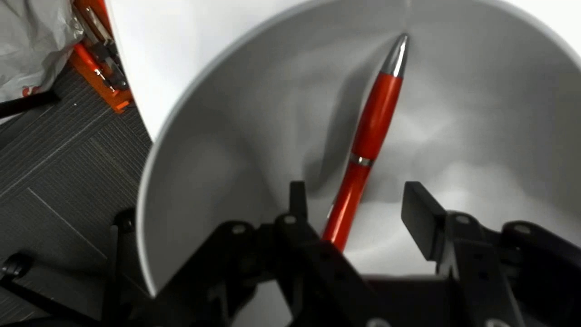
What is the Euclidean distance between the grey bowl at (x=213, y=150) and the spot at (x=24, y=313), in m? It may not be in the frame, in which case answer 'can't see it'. 1.385 meters
